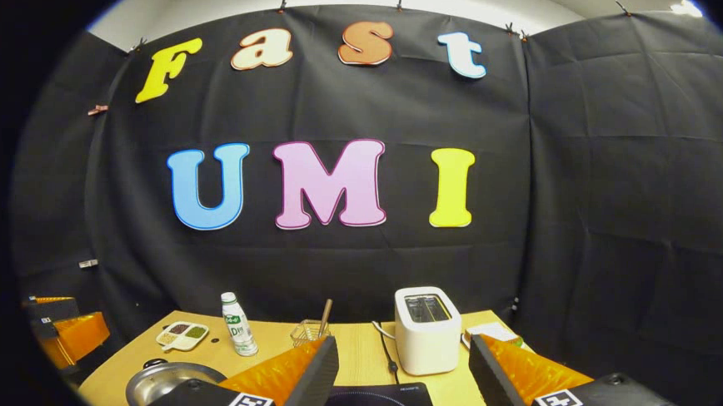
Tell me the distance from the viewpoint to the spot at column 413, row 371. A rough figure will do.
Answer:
18 in
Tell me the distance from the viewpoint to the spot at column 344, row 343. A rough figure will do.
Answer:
25 in
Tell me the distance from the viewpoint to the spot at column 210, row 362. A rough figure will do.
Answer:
20 in
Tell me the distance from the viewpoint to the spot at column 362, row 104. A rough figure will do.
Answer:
35 in
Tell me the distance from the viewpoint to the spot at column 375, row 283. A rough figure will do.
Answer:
35 in
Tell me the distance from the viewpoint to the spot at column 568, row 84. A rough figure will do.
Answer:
28 in
